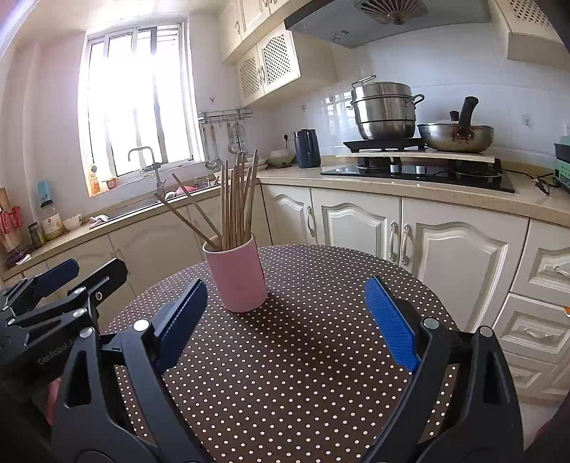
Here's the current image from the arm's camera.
Tell me the distance between the spot at pixel [157, 310] and the cup at [237, 274]. Report lengths in cm.
20.1
Between the spot at pixel [176, 387] and the cup at [237, 274], which is at greater depth?
cup at [237, 274]
Depth of the spot at pixel [205, 346] from the viewer (cm)?
25.8
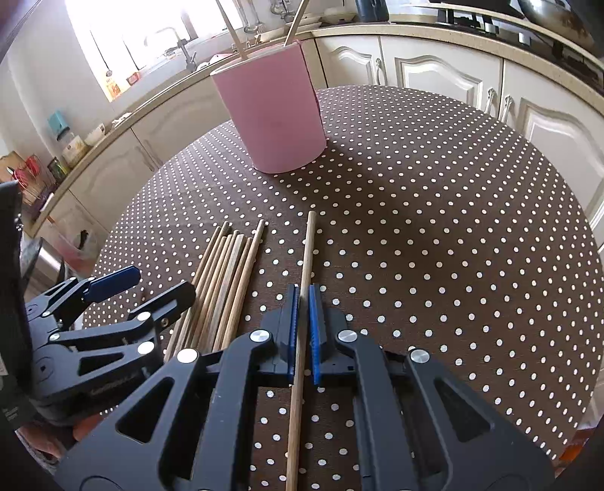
Tell me the distance between the spot at pixel [113, 234] and the spot at pixel [376, 93]. Report lengths in cm.
44.4
Between the tablecloth at [433, 226] and the pink cup at [273, 110], which is at greater depth?
pink cup
Depth of the spot at pixel [330, 265] from the viewer (cm)?
14.3
